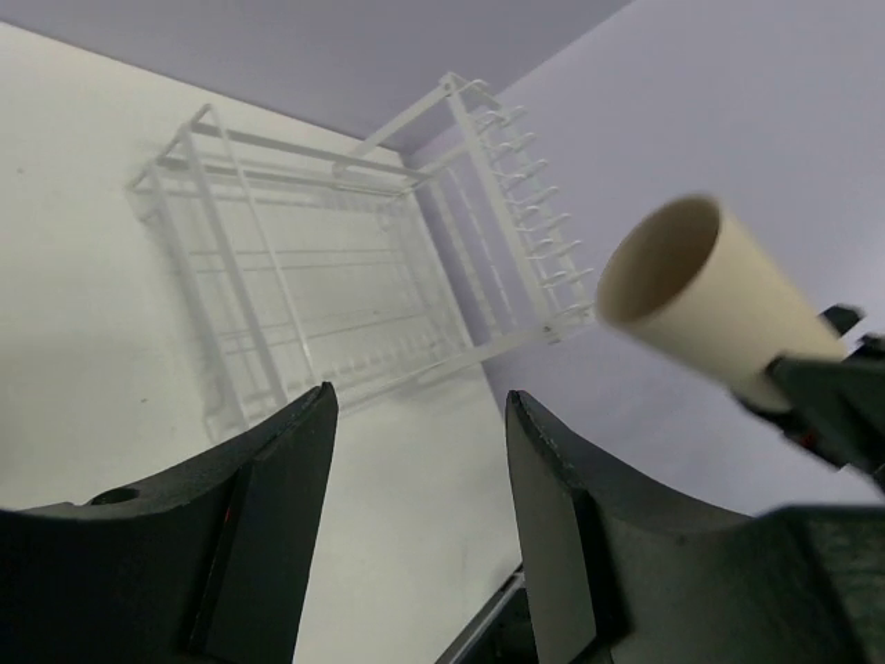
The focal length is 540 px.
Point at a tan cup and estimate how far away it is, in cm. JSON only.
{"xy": [714, 305], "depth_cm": 27.7}
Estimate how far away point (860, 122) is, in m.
0.662
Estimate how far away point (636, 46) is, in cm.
77.8
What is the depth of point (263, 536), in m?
0.093
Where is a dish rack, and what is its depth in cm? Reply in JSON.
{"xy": [314, 280], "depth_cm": 65.7}
